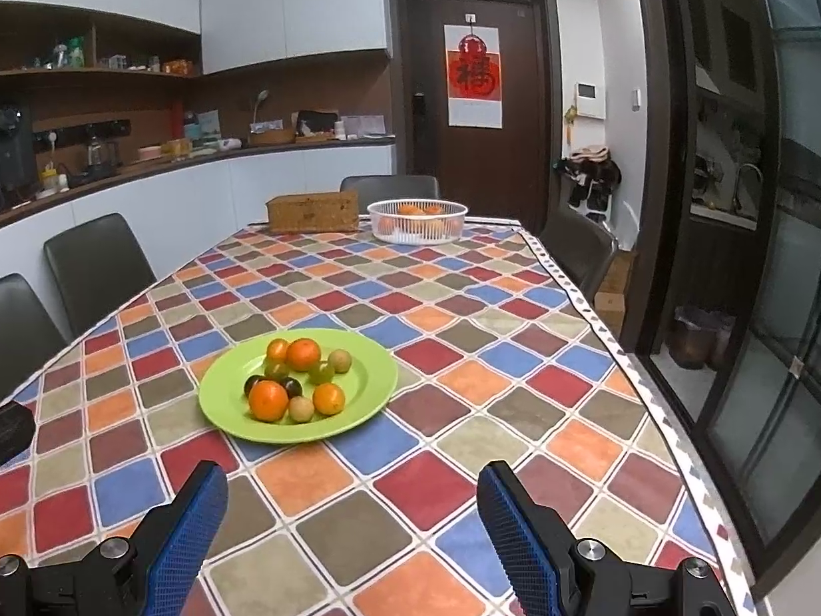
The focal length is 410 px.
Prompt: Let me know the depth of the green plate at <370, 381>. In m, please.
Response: 0.443 m

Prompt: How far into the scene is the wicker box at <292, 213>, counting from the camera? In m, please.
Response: 1.094 m

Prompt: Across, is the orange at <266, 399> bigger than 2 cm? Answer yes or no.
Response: yes

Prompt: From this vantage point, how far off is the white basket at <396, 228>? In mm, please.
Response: 940 mm

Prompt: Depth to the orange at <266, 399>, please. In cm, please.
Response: 38.7 cm

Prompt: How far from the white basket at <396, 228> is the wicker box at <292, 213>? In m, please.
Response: 0.326 m

